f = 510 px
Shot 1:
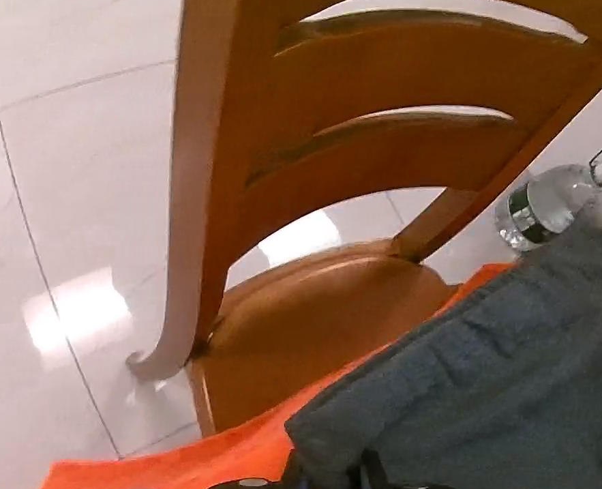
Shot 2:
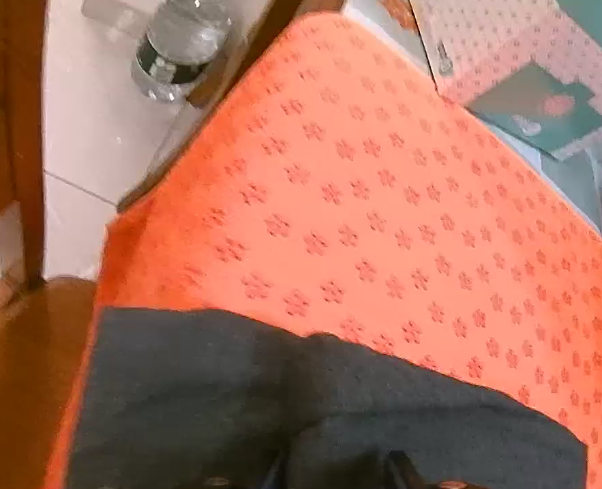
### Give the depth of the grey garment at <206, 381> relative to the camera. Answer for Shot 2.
I'd say 6.3 inches.

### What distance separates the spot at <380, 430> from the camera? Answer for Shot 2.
6.2 inches, roughly.

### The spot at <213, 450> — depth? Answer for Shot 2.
It's 5.9 inches away.

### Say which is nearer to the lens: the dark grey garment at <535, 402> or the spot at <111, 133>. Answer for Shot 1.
The nearer one is the dark grey garment at <535, 402>.

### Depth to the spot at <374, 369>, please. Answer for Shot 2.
Its depth is about 6.6 inches.

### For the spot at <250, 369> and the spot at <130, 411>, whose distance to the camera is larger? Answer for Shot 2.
I'd go with the spot at <250, 369>.

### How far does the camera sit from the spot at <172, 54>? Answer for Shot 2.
Estimated at 42.5 inches.

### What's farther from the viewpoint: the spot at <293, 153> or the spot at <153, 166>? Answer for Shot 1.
The spot at <153, 166> is the farther one.

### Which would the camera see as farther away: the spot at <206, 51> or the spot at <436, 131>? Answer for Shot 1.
The spot at <436, 131>, it's more distant.

